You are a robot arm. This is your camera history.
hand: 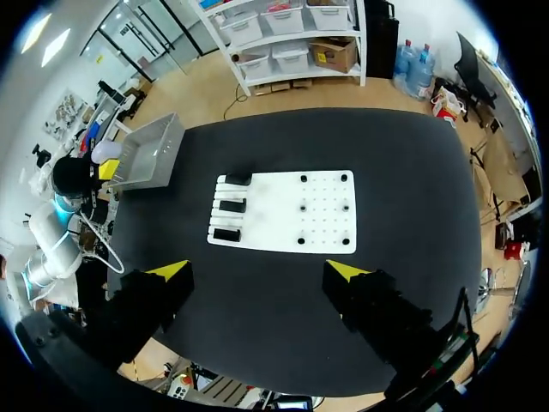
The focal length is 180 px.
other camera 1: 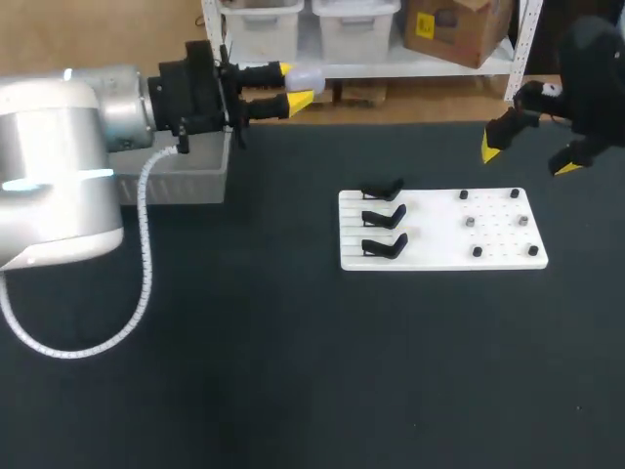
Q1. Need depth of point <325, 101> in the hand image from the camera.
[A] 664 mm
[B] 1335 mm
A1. B

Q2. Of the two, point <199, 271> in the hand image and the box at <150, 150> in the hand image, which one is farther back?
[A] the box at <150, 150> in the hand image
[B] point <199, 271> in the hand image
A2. A

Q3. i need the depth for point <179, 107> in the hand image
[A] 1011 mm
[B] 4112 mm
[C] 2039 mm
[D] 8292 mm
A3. C

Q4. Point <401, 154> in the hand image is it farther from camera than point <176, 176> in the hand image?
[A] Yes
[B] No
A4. B

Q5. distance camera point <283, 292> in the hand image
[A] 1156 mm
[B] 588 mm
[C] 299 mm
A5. C

